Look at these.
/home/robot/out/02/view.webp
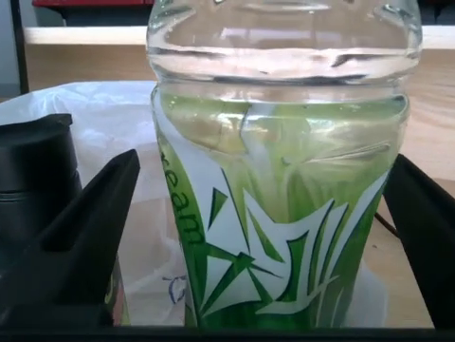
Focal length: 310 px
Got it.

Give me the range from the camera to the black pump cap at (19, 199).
10.4 centimeters
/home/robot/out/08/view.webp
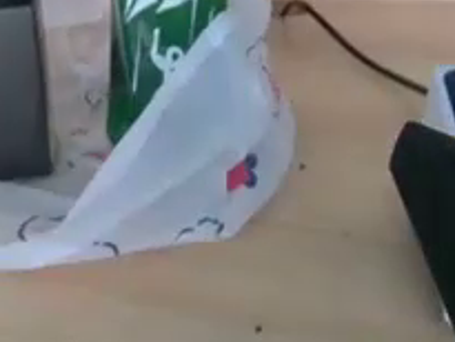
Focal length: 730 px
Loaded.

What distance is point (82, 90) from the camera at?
50.5 centimeters
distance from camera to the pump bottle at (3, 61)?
37.8 centimeters
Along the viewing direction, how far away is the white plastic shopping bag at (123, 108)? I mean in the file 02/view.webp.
26.6 centimeters
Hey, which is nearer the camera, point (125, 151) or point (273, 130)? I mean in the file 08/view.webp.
Point (125, 151)
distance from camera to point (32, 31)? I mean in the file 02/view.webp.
38.8 centimeters
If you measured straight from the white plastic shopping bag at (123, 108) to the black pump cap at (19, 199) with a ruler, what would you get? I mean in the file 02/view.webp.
17.4 centimeters
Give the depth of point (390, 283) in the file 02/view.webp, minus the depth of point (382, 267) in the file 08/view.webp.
-13.2 centimeters
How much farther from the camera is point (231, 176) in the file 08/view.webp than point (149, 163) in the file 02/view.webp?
6.9 centimeters
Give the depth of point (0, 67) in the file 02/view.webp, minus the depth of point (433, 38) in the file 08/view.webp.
-22.4 centimeters
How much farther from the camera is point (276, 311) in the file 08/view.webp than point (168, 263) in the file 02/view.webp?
10.0 centimeters
